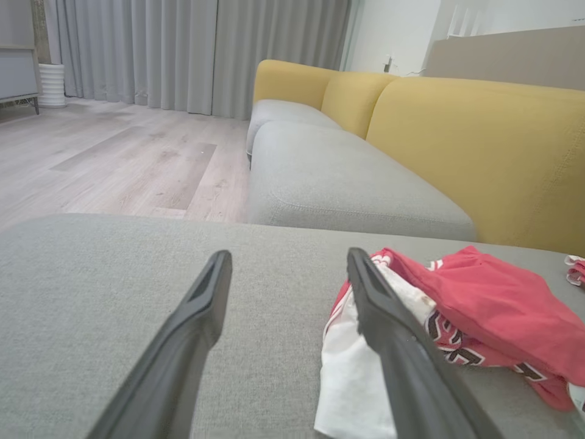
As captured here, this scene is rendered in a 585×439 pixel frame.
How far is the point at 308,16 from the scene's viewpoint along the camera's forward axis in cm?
334.3

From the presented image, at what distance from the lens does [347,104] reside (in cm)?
202.4

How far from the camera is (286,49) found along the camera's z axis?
3455mm

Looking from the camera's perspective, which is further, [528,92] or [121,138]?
[121,138]

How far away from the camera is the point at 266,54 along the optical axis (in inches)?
134.99

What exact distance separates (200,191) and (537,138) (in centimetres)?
130.4

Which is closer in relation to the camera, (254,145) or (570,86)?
(570,86)

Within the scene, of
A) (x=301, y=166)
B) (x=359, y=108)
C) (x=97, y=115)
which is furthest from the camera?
(x=97, y=115)

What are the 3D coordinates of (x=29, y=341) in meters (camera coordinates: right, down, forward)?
(-0.208, 0.097, 0.220)

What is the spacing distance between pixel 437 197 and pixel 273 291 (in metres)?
0.70

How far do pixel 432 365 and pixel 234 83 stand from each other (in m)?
3.90

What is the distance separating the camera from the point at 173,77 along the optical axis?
3411 millimetres

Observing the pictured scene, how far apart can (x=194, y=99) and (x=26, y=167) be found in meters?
2.43

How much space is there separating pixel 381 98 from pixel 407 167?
564 mm

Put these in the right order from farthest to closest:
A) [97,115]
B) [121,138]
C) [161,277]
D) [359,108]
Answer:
[97,115] → [121,138] → [359,108] → [161,277]

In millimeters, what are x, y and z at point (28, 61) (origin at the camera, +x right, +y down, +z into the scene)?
(-2012, -1209, 2187)

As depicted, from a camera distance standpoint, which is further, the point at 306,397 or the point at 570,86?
the point at 570,86

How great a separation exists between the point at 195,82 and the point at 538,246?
3635 millimetres

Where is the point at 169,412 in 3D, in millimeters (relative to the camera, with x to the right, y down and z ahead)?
(-24, 38, 55)

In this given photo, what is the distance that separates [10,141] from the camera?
1697 millimetres

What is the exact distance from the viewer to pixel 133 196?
1.31 m

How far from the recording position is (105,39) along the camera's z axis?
124.43 inches

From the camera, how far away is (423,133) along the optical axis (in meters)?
1.15
